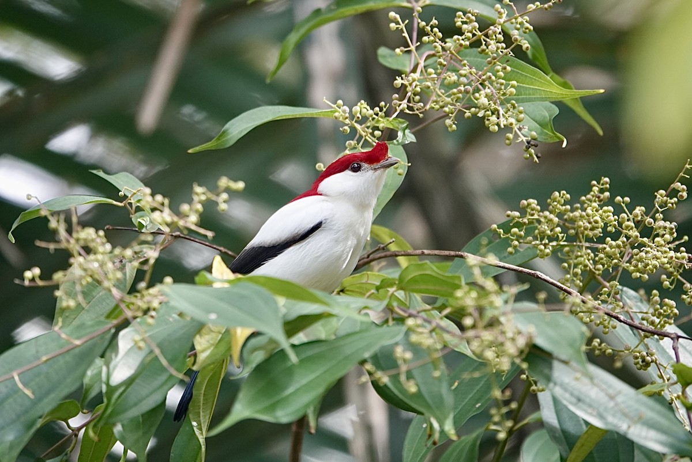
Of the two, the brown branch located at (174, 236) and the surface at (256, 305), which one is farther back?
The brown branch located at (174, 236).
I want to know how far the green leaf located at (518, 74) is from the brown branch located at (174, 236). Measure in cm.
About 17 cm.
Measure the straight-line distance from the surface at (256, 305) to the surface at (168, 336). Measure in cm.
About 5 cm.
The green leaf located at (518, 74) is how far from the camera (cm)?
About 51 cm.
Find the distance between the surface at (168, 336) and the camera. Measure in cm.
About 42 cm.
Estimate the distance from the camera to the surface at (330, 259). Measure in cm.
About 61 cm.
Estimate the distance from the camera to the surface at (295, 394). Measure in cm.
About 40 cm.
